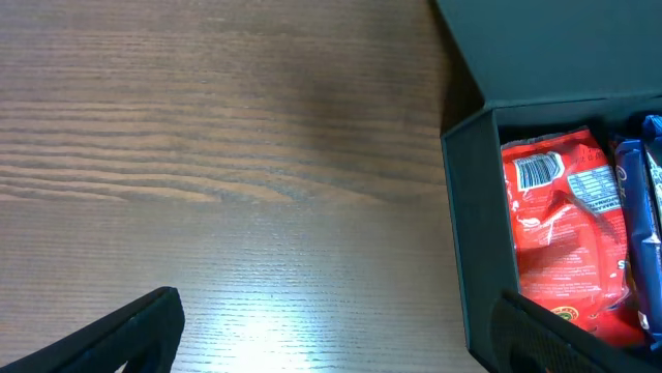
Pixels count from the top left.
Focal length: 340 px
Sideways adjustment for the packet at x=564, y=203 in cm?
Answer: 15.4 cm to the right
How far is the packet at x=564, y=203 from me, looking through this camera in cm?
Answer: 22.2 cm
